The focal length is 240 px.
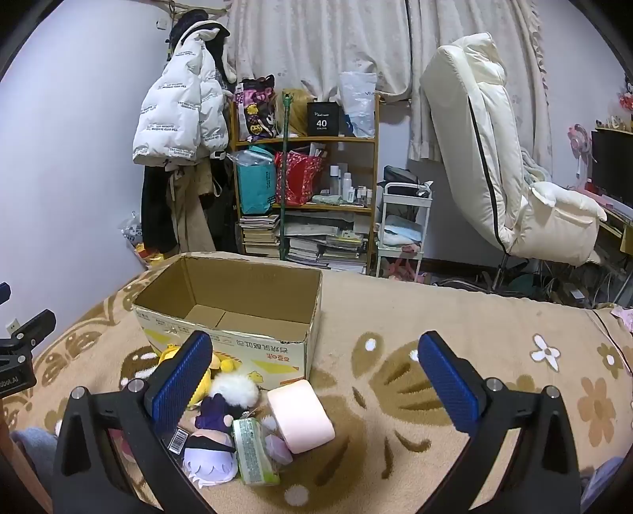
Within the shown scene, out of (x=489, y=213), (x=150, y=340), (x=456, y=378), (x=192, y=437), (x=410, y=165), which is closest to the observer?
(x=456, y=378)

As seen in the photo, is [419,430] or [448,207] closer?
[419,430]

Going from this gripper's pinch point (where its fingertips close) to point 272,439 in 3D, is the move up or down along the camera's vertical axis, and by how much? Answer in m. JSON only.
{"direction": "down", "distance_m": 0.140}

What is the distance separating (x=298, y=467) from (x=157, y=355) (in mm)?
274

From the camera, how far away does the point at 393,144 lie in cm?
116.5

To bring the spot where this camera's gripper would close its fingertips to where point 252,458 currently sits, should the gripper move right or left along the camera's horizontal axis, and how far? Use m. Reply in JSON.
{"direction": "left", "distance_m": 0.061}

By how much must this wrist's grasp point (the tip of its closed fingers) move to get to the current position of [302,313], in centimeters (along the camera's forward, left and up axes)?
(26.5, 2.2, -4.7)

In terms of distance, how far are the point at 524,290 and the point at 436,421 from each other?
1441 millimetres

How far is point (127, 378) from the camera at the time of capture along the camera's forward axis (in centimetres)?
26.3

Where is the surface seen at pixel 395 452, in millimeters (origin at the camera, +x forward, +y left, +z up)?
(208, -92, -221)

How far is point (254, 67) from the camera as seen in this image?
1012 millimetres

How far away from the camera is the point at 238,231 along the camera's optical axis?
4.134 feet

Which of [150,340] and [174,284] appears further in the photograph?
[174,284]

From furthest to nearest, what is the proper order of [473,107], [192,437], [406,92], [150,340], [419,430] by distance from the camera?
[406,92], [473,107], [150,340], [419,430], [192,437]

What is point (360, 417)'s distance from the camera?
258 mm

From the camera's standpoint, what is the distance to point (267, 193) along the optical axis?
1.12 m

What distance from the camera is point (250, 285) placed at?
386 mm

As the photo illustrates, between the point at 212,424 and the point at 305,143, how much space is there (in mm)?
1111

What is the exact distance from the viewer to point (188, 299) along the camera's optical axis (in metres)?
0.41

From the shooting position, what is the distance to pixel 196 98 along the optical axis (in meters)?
0.78

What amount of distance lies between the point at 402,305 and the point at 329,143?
1006 millimetres

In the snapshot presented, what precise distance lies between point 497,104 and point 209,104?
109.8cm

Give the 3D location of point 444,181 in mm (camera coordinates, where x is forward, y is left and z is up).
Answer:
(1162, -713, 451)

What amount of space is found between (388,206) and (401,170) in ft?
0.65

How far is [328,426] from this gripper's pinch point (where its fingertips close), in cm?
15.5

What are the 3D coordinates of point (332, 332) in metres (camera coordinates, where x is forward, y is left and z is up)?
(0.395, -0.028, -0.117)

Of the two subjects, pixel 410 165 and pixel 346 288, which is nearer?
pixel 346 288
